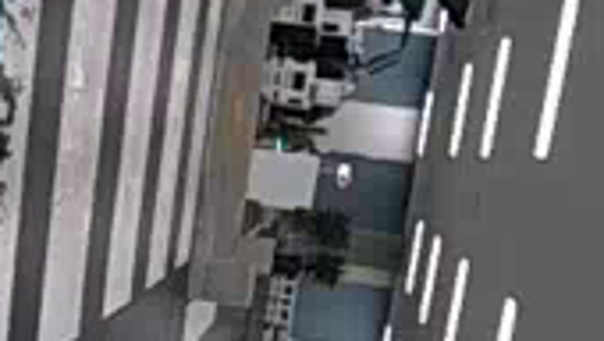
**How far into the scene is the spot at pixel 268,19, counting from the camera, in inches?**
317.1 in

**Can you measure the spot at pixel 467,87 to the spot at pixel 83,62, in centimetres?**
801.1 cm

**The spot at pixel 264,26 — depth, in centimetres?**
799.0 cm

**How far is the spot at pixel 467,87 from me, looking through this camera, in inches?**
419.6 in

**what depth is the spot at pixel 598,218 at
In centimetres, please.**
486.5 cm

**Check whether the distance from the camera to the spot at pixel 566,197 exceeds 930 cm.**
no

